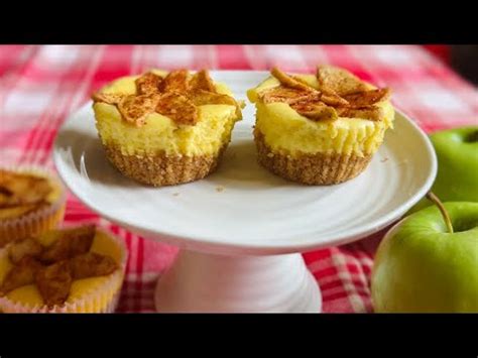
(1) What's the length of the vector from the cake stand pedestal at (238, 284) to the creamy yellow filling at (164, 127)? No need to be exact. Reply in plain English.
Solution: About 0.11 meters, straight-line.
(2) From this vantage point, how far off is the cinnamon apple topping at (167, 97)? No need to be exact. Reply in plain English.
Solution: That's 0.51 meters.
(3) what's the real distance the white cake stand at (247, 214) to the mini cheesecake at (165, 125)
No need to be exact. Reply in plain English.
Solution: Straight line: 0.06 meters.
(4) The cake stand pedestal vs the white cake stand, which is nearer the lens? Reply in plain English.
Solution: The white cake stand, it seems.
(5) How far from the camera would you say the mini cheesecake at (165, 125) is? No need to be exact. Reply in plain English.
Solution: I'd estimate 0.48 meters.
(6) Can you measure pixel (303, 229) to the cinnamon apple topping at (167, 97)? No need to be exact. Reply in plain English.
Solution: It's about 0.10 meters.
